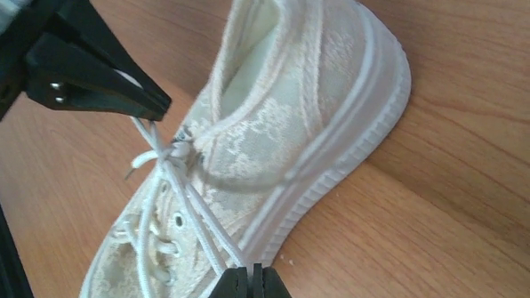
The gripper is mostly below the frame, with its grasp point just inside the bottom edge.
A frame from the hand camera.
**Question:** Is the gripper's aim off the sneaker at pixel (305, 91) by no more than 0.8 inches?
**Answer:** No.

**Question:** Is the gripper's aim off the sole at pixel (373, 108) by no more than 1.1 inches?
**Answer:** No.

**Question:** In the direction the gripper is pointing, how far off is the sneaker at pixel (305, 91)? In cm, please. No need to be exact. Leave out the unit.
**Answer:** 6

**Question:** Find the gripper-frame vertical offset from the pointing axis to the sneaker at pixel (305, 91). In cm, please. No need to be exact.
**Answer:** up by 4

